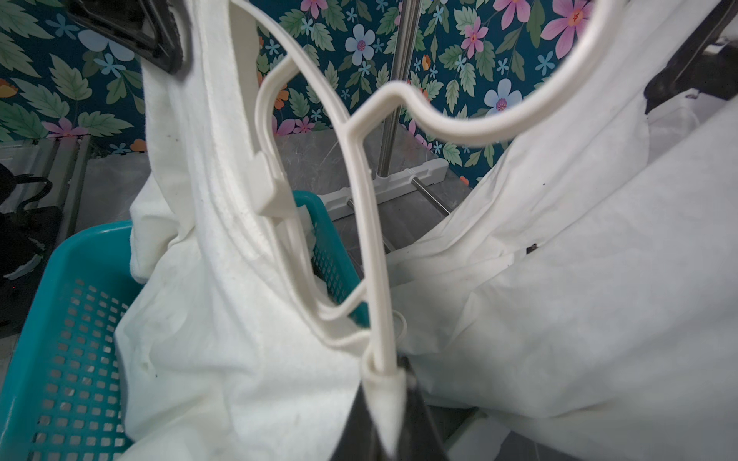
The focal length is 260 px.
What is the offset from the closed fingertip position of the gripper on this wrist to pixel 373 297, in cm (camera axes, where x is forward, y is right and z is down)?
(-2.2, -0.3, -3.2)

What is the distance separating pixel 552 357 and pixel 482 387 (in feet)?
0.244

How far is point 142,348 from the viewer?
0.798ft

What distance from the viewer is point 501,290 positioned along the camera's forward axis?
0.803ft

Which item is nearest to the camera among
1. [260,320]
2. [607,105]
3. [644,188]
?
[260,320]

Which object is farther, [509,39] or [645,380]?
[509,39]

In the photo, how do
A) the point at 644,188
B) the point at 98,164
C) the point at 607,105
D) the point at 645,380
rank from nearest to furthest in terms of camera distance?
the point at 645,380 < the point at 644,188 < the point at 607,105 < the point at 98,164

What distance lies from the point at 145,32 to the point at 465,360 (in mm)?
337

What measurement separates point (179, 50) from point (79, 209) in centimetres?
47.4

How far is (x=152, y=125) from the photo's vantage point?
0.200 metres

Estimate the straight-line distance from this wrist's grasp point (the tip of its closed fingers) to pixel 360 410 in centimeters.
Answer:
2.4

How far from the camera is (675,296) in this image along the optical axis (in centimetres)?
13.7

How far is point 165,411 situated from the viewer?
0.207 m

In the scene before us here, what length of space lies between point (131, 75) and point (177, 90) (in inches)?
21.41

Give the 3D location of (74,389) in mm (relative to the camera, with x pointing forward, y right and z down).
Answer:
(225, -265, 133)

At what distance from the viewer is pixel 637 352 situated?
14.7 cm

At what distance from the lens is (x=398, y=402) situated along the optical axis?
6.4 centimetres

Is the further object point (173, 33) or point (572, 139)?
point (572, 139)

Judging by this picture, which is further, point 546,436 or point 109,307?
point 109,307

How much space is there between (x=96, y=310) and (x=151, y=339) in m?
0.084

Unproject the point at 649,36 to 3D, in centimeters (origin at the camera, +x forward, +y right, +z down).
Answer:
(21.9, 22.8, -15.0)

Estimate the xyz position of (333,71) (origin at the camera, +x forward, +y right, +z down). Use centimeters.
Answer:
(70.1, -12.8, -38.8)

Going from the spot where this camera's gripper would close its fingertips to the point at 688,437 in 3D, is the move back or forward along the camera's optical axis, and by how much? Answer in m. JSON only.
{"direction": "forward", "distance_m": 0.022}

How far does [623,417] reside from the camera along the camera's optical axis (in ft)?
0.474

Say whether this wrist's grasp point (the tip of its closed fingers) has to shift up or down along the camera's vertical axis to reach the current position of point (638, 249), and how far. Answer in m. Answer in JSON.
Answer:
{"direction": "up", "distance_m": 0.037}

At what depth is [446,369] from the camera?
0.905ft

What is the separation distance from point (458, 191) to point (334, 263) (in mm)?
426
